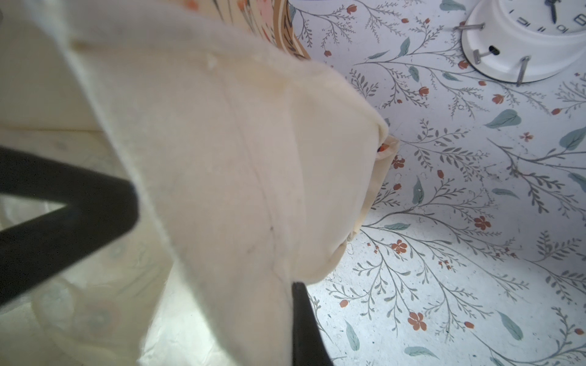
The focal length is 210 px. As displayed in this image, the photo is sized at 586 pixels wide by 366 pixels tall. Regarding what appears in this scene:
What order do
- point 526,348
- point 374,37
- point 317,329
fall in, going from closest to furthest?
point 317,329 < point 526,348 < point 374,37

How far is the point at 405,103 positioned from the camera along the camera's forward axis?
0.879ft

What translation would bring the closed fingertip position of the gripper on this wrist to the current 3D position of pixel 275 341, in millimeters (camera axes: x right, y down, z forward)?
(-5, -4, -32)

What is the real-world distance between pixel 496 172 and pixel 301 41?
0.309 meters

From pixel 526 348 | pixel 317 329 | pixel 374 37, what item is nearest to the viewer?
pixel 317 329

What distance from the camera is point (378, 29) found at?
0.972ft

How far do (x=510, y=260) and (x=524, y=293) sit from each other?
30mm

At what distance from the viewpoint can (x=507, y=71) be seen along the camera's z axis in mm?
231

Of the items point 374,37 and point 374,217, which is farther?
point 374,37

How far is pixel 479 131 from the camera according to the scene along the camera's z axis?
0.787 ft

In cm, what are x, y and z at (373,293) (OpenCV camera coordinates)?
(9.7, 12.5, 24.1)

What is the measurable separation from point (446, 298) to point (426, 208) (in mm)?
90

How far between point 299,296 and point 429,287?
0.221 meters

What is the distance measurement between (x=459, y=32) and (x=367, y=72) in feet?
0.389

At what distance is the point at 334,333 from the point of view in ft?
0.803

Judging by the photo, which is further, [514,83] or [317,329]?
[514,83]

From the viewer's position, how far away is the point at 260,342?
6.1cm

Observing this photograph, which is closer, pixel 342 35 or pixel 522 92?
pixel 522 92

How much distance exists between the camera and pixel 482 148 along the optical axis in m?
0.236

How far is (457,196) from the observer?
0.235 metres

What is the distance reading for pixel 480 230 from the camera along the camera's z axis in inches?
8.81

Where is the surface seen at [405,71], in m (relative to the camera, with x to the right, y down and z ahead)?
(0.155, -0.136, 0.275)

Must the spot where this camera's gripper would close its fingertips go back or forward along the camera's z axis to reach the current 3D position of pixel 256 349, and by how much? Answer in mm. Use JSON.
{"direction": "back", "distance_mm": 36}

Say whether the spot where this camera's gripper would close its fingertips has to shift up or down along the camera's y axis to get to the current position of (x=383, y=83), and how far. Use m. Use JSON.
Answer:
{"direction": "up", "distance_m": 0.173}

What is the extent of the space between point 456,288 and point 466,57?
25.8 cm

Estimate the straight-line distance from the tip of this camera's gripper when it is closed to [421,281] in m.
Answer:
0.207

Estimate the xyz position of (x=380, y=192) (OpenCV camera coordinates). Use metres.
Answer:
(0.113, 0.015, 0.258)
